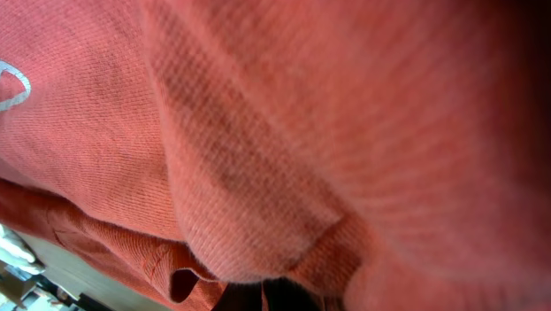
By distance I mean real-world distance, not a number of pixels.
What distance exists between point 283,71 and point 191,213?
4.4 cm

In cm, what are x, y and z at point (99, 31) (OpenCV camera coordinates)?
(-4.9, -3.4, 7.8)

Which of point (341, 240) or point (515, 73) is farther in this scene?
point (341, 240)

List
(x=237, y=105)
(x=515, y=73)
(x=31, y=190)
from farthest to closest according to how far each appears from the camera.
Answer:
(x=31, y=190), (x=237, y=105), (x=515, y=73)

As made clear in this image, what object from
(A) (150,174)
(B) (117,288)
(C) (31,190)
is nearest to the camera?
(A) (150,174)

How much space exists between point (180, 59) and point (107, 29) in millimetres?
31

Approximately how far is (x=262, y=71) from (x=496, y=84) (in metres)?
0.04

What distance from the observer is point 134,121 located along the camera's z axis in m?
0.09

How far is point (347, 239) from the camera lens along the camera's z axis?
0.07m

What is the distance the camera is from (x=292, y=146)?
0.06 meters

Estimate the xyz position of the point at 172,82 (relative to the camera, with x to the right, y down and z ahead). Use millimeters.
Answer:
(-24, -17, 65)

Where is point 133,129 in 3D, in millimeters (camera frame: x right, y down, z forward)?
(-45, -8, 91)

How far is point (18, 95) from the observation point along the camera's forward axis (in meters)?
0.12

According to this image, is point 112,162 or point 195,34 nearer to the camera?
point 195,34

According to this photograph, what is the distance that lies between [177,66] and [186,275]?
0.318ft

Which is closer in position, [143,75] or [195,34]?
[195,34]

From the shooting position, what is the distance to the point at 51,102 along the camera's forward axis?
0.343ft

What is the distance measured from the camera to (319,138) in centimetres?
6.1

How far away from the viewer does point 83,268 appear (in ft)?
1.09

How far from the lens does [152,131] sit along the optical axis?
0.09 metres

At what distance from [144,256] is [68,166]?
4.9 centimetres

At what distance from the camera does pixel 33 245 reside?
0.41m
